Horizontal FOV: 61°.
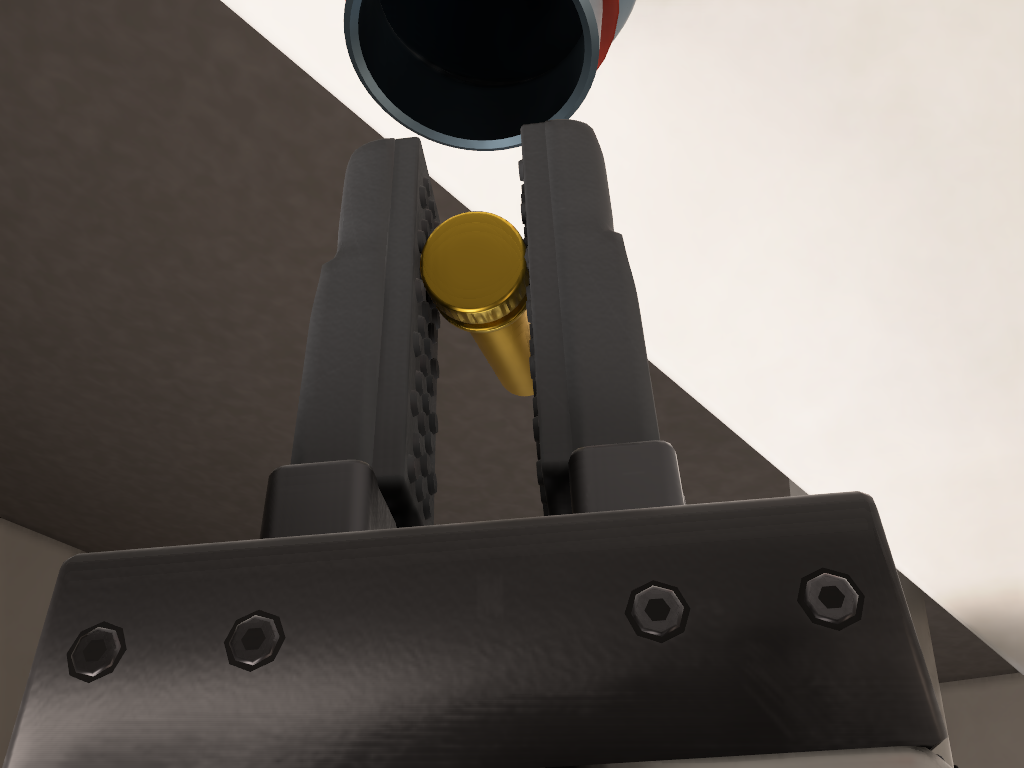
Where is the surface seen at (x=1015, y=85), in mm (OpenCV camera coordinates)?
(147, -87, 255)

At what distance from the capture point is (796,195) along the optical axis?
29.6 cm

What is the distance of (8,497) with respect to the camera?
2.690 meters

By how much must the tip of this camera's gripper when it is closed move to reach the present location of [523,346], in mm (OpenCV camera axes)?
(7, 25, 5)

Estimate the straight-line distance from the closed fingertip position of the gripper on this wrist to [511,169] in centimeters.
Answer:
17.8

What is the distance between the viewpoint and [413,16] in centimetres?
19.4

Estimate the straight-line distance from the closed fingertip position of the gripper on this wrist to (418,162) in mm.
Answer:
12

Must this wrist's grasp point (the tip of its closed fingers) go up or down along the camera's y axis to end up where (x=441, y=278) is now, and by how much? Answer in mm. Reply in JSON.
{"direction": "down", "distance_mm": 17}

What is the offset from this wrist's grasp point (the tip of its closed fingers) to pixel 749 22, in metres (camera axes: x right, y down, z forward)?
(0.072, -0.072, 0.121)

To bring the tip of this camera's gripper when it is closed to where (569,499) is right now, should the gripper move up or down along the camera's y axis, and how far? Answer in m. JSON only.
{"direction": "down", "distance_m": 0.043}

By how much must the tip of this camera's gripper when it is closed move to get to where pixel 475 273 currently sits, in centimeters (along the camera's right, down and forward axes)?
(0.0, 1.7, -1.9)

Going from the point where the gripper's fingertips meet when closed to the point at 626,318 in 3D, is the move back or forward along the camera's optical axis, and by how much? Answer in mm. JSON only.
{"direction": "back", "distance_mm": 30}

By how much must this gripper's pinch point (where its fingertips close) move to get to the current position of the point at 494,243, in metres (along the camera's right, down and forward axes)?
(0.003, 0.013, -0.018)

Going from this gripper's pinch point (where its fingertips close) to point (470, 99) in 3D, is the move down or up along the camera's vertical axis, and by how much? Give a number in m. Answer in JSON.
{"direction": "up", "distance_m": 0.027}

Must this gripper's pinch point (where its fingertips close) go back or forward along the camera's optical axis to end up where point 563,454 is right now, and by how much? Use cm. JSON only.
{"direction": "back", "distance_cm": 3.9}

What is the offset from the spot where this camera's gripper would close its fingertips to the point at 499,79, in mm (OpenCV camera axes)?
(2, -37, 67)

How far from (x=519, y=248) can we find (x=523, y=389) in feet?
0.160

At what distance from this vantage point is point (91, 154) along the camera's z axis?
1.510 meters
